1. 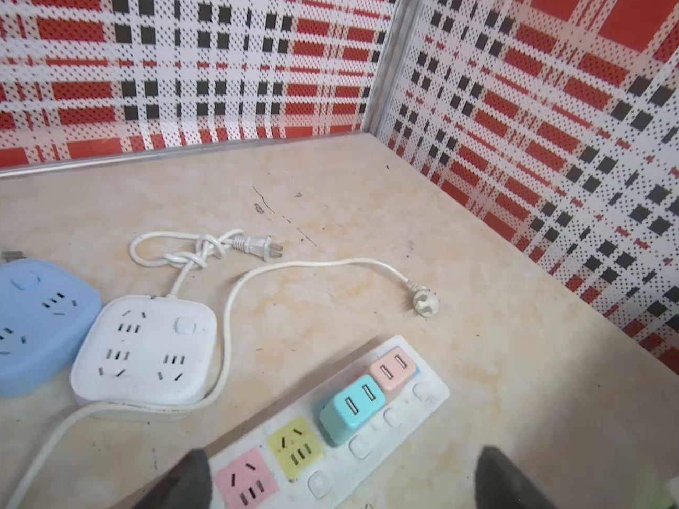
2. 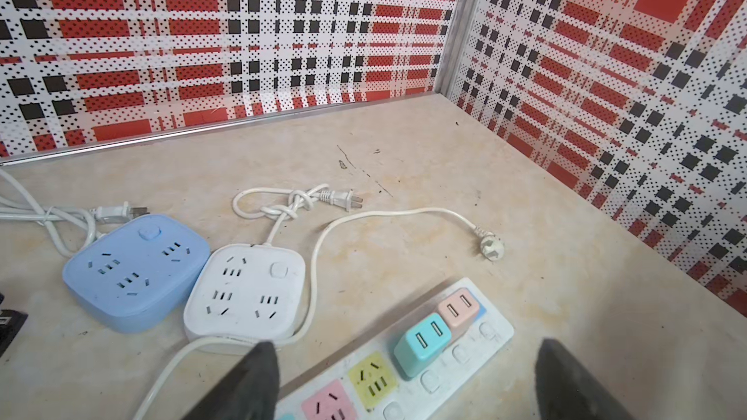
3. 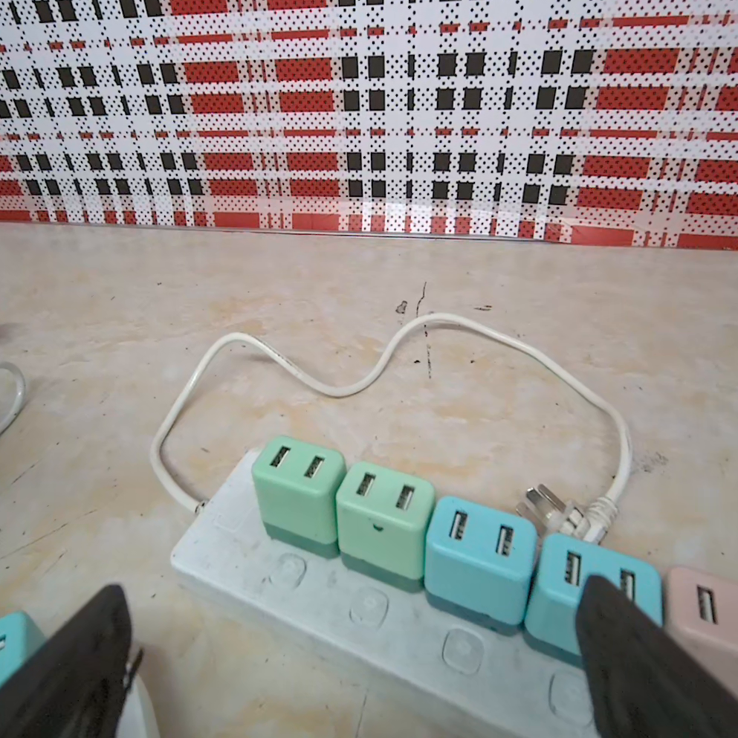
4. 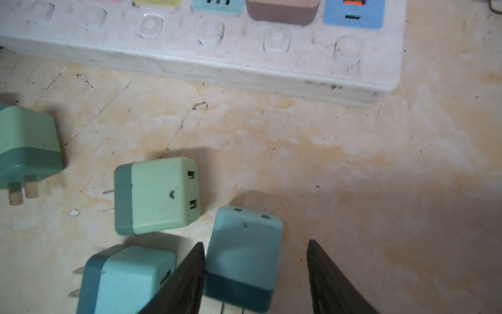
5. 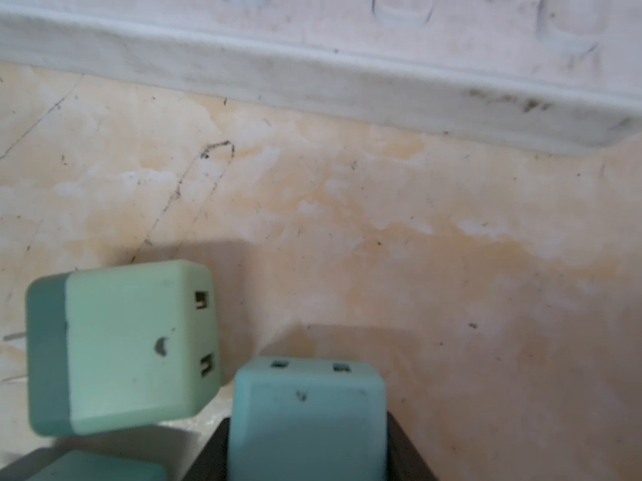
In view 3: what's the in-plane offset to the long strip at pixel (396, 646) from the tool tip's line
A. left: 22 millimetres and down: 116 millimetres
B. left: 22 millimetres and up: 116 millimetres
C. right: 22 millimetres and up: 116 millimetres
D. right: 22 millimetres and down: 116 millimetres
D
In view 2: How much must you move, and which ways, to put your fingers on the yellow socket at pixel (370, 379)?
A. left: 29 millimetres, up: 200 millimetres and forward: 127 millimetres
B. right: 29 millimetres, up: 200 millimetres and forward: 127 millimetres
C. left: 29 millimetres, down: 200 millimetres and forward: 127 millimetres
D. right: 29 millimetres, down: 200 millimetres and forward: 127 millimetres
C
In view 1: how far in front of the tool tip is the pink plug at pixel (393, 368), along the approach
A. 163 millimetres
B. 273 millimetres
A
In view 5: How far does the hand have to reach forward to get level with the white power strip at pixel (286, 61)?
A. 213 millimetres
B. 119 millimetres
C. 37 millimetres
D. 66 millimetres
C
